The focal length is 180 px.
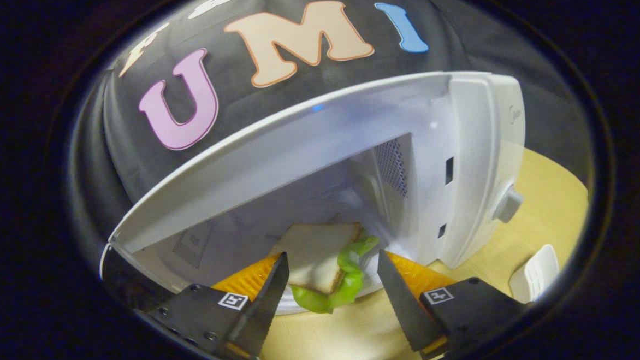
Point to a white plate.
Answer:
[287,304]

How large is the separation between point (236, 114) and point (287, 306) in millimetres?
479

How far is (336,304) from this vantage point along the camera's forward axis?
0.452 ft

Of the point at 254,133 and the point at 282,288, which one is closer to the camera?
the point at 254,133

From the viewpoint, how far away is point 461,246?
129 mm

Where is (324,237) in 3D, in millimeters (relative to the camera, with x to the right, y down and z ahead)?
(5, 81, 209)

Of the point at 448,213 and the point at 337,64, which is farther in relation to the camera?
the point at 337,64

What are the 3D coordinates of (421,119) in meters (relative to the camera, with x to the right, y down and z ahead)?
(0.055, -0.038, 0.080)

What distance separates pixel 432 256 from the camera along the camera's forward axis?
16.8cm

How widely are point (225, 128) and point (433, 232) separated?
50.3 centimetres

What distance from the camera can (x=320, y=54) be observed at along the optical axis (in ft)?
1.176

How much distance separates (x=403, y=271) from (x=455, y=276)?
0.514 ft

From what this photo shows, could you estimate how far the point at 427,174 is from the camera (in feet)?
0.338

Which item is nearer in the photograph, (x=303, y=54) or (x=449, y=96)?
(x=449, y=96)

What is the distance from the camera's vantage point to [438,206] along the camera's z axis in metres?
0.121

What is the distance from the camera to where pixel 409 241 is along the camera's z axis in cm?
16.6

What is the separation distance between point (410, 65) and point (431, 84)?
1.881ft

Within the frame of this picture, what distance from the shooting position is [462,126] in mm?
80

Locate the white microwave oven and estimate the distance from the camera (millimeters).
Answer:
[471, 161], 87 millimeters
